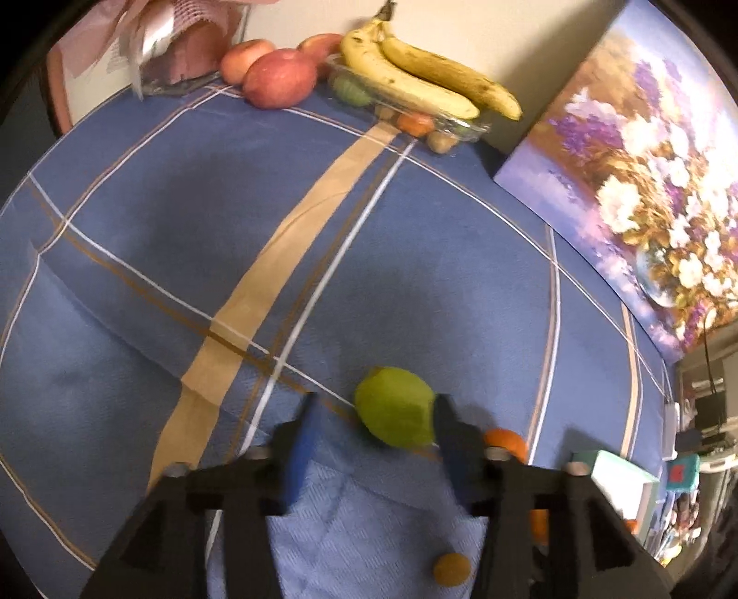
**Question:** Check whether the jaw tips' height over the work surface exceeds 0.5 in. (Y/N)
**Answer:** Y.

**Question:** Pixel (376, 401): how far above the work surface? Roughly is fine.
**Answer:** Approximately 1 in.

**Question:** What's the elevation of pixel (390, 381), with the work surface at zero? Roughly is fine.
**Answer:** Approximately 1 in.

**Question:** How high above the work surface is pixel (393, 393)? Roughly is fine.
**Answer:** Approximately 1 in.

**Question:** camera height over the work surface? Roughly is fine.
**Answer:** Approximately 6 in.

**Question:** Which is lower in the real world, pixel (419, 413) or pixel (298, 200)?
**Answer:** Pixel (298, 200).

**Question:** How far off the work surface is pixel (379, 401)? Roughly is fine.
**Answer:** Approximately 1 in.

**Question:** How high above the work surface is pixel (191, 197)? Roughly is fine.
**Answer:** Approximately 0 in.

